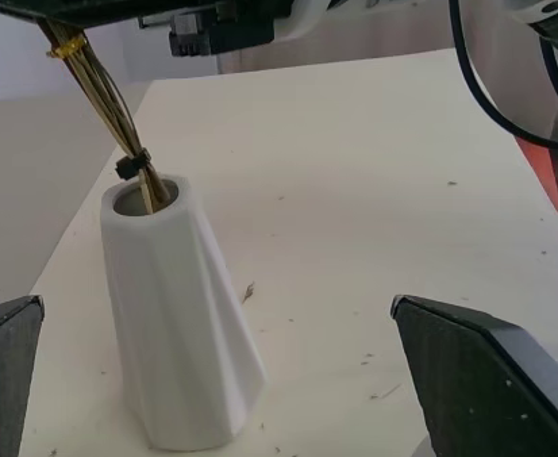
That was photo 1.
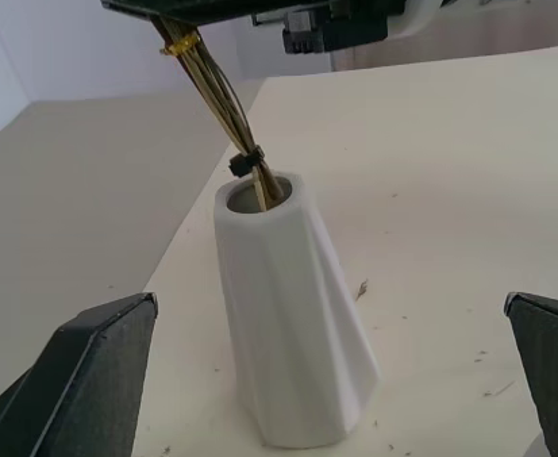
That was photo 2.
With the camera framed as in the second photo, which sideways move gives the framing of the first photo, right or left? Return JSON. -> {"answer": "right"}
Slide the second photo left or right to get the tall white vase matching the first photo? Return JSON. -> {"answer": "left"}
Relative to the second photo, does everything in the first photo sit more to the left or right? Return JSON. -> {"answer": "left"}
